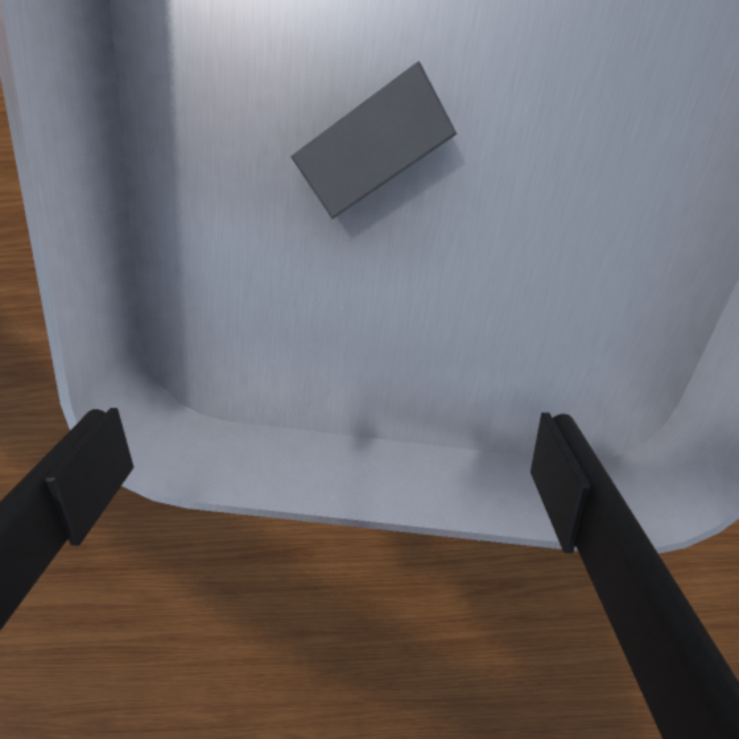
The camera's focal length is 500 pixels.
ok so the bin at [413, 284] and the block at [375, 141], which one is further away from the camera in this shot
bin
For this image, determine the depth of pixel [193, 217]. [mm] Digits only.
218
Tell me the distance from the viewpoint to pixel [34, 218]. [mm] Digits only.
159
